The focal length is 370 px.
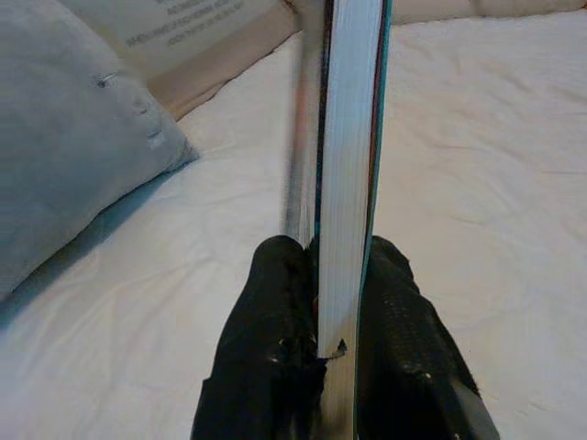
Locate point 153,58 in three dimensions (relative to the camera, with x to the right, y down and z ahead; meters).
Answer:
(-0.226, -0.254, 0.597)

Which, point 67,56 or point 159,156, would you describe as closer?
point 67,56

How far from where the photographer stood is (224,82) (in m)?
0.731

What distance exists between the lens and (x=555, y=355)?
25.0 centimetres

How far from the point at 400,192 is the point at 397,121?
0.174 meters

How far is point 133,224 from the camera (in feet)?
1.319

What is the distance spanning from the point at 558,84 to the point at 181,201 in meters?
0.584

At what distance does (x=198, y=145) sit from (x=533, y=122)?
17.96 inches

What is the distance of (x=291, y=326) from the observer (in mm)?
60

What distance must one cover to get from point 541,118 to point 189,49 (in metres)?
0.568

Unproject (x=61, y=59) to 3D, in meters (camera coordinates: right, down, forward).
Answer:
(-0.227, -0.154, 0.363)

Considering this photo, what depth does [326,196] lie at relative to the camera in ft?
0.212

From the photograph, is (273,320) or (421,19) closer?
(273,320)

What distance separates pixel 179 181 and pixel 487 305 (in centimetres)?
35.6

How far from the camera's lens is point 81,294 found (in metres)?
0.332

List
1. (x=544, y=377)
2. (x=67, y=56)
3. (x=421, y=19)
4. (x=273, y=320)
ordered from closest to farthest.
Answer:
(x=273, y=320) → (x=544, y=377) → (x=67, y=56) → (x=421, y=19)

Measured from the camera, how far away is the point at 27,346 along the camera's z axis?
29.5 cm

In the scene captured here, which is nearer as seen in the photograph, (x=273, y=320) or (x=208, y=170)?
(x=273, y=320)

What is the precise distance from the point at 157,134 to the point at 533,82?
57.1 centimetres

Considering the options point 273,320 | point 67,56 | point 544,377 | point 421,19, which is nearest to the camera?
point 273,320

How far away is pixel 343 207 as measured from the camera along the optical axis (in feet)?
0.214

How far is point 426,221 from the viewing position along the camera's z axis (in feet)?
1.197

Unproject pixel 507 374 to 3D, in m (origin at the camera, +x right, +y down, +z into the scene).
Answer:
(0.141, 0.104, 0.244)
